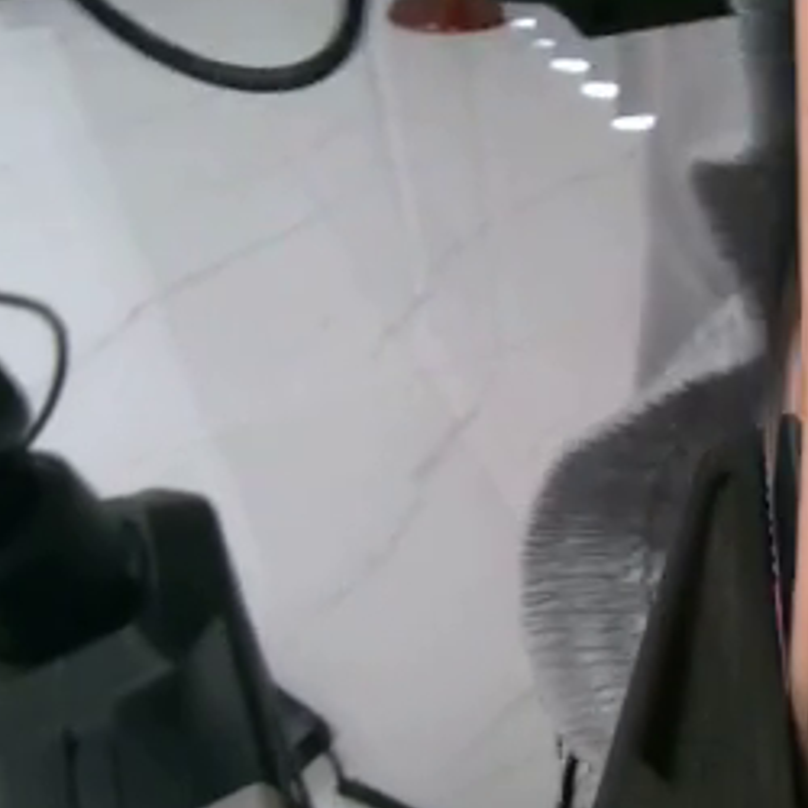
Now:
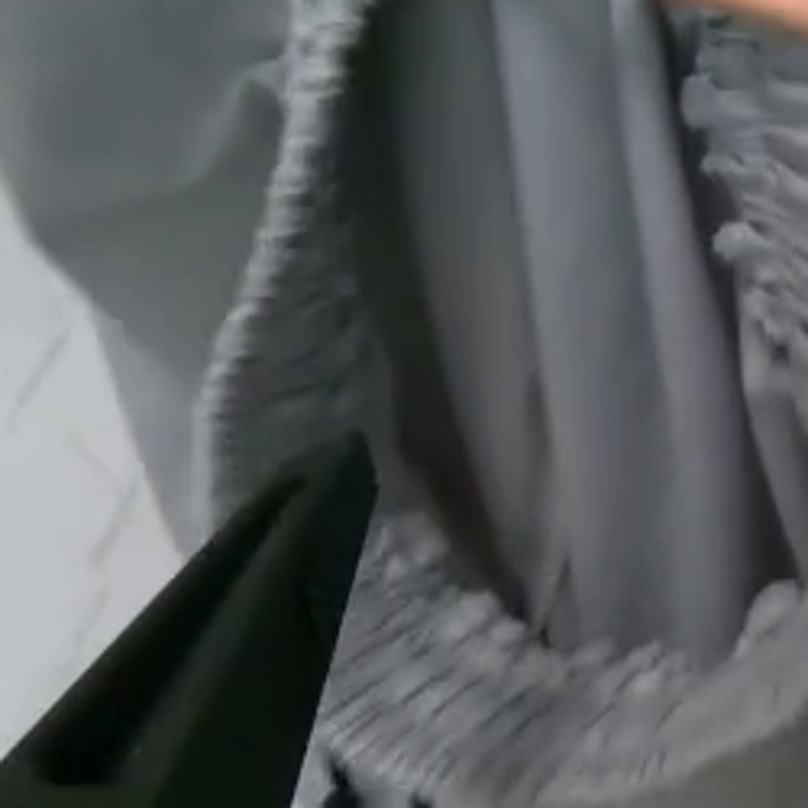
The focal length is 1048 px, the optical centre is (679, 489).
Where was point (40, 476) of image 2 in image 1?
[387, 401]
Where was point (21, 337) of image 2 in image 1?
[396, 287]
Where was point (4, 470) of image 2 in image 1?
[361, 390]
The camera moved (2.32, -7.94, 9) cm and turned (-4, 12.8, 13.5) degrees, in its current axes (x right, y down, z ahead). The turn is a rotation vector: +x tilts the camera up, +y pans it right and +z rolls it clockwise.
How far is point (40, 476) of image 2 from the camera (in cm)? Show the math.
Match in image 1: (387, 401)
Lens distortion: small
Corrected for the turn = (387, 401) rotated by (4, -12.8, -13.5) degrees = (89, 423)
Shift in y = 423 − 476 = -53 px
Pixels from centre = 423 − 489 = -66 px
Depth = (focal length × move down − pixels from centre × move ahead) / shift = (1048 × (-7.94) − (-66) × 9) / (-53) = (-8321.12 − (-594)) / (-53) = -7727.12 / (-53) = 145.8 cm
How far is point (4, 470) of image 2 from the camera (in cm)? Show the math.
Match in image 1: (361, 390)
Lens distortion: small
Corrected for the turn = (361, 390) rotated by (4, -12.8, -13.5) degrees = (55, 417)
Shift in y = 417 − 470 = -53 px
Pixels from centre = 417 − 489 = -72 px
Depth = (focal length × move down − pixels from centre × move ahead) / shift = (1048 × (-7.94) − (-72) × 9) / (-53) = (-8321.12 − (-648)) / (-53) = -7673.12 / (-53) = 144.8 cm
